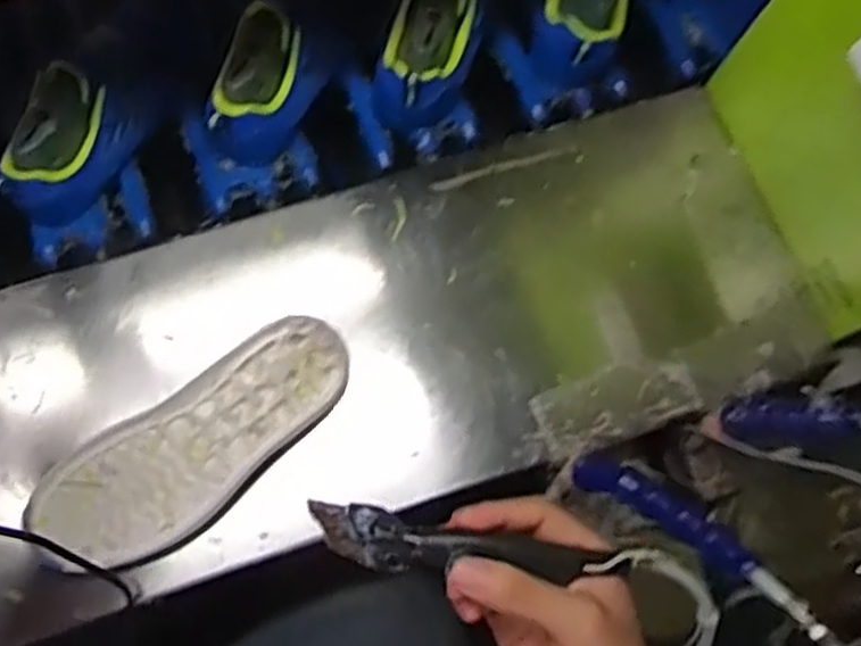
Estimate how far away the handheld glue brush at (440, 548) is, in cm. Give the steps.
Edge pixels: (308, 512), (626, 573)
Real size parallel to the image plane ≈ 15.4 cm
Apparent size = √((626 − 308)² + (573 − 512)²) = 324 px
Focal length ≈ 870 px
Depth = focal length × real size / apparent size = 870 × 15.4 / 324 = 41.4 cm
